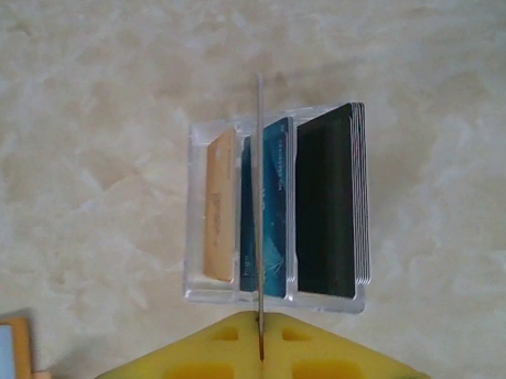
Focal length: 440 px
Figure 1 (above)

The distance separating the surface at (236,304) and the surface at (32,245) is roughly 170 mm.
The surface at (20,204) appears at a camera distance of 343 mm.
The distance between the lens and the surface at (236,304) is 281 mm.
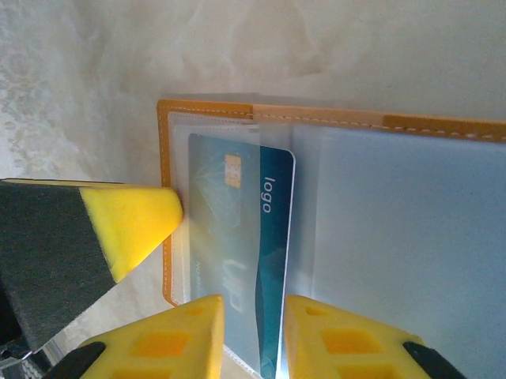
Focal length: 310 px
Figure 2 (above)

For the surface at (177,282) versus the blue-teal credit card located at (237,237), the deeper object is the surface at (177,282).
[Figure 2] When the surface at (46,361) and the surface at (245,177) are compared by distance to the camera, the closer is the surface at (245,177).
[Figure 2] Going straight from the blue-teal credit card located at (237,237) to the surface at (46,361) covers 505 mm.
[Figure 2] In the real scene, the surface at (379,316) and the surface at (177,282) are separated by 112 mm, point to point.
